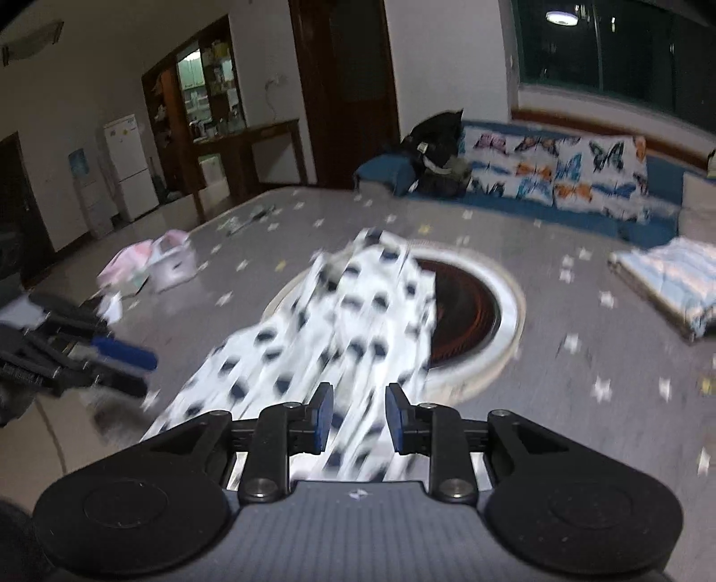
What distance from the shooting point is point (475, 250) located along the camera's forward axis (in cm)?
48.9

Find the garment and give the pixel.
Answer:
(358, 323)

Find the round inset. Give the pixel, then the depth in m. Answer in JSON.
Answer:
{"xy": [475, 314], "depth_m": 0.370}

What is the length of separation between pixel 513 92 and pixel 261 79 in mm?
2196

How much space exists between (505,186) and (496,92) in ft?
2.35

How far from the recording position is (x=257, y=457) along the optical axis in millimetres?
67

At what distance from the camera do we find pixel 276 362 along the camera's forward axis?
32.8cm

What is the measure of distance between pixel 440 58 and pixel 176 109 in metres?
3.55

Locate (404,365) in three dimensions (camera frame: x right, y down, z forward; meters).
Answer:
(0.043, 0.054, 0.307)

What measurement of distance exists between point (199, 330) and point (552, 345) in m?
0.43

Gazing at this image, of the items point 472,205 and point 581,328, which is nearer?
point 581,328

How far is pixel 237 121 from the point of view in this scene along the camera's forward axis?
2.66 m

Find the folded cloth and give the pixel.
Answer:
[671,278]

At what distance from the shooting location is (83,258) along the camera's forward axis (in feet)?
9.54

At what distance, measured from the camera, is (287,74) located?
231.3cm

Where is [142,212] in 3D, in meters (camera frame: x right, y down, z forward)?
(-2.898, -1.282, 3.629)

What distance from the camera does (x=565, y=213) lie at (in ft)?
4.48

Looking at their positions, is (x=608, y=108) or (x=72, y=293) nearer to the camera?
(x=608, y=108)

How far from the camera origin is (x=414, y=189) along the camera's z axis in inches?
65.19

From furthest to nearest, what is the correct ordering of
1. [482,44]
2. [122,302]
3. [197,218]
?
[197,218], [482,44], [122,302]
